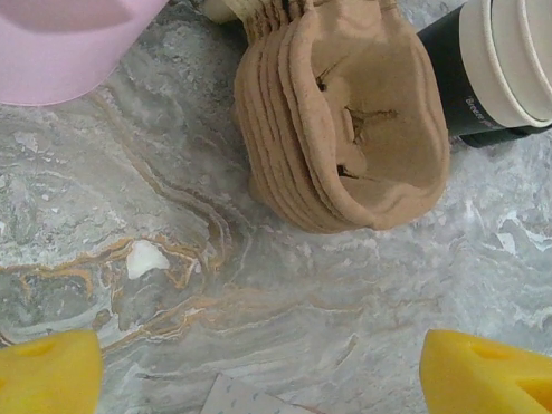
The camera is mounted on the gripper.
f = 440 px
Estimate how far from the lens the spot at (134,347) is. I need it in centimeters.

20.5 centimeters.

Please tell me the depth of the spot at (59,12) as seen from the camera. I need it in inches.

4.8 inches.

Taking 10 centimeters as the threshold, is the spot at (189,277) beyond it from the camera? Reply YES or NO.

YES.

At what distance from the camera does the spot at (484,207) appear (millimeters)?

417 millimeters.

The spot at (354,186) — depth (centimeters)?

21.8 centimeters.

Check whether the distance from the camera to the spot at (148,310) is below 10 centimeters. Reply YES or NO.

NO.

